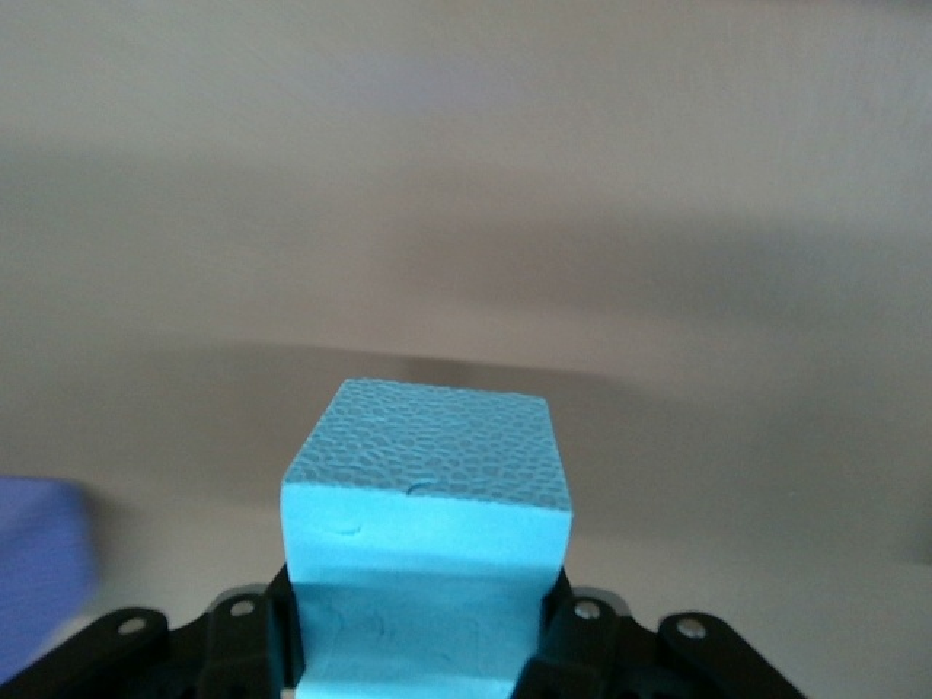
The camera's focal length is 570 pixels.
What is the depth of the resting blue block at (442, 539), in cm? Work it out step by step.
True size ≈ 6.0 cm
Edges: (284, 539), (567, 539)
Size in pixels = 567 − 284 = 283 px
Distance = focal length × true size ÷ size in pixels = 570 × 6.0 ÷ 283 = 12.1 cm
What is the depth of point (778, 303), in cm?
20.8
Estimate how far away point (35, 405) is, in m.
0.23
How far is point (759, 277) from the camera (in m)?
0.20
